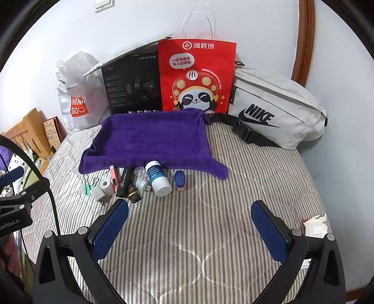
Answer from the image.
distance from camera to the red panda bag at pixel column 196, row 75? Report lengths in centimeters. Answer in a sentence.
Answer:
In camera coordinates, the red panda bag at pixel column 196, row 75 has a depth of 38.6 centimeters.
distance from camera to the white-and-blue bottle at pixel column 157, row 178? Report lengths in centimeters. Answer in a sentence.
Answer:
In camera coordinates, the white-and-blue bottle at pixel column 157, row 178 has a depth of 28.3 centimeters.
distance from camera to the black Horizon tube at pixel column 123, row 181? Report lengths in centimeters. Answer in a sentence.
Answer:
In camera coordinates, the black Horizon tube at pixel column 123, row 181 has a depth of 28.9 centimeters.
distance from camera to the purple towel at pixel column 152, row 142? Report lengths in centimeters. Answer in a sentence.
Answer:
In camera coordinates, the purple towel at pixel column 152, row 142 has a depth of 39.7 centimeters.
